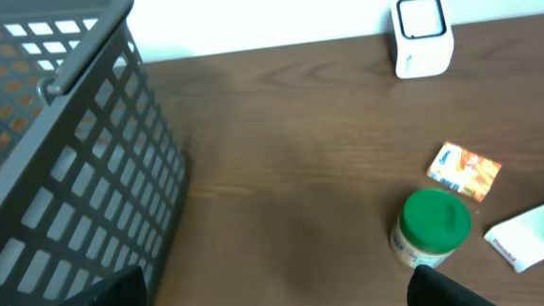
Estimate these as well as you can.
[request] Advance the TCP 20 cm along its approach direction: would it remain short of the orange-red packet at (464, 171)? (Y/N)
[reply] Y.
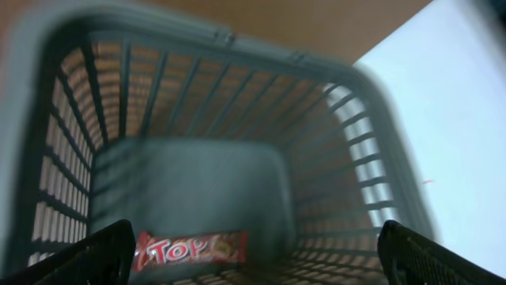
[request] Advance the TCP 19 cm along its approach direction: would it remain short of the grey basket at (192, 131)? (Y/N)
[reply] Y.
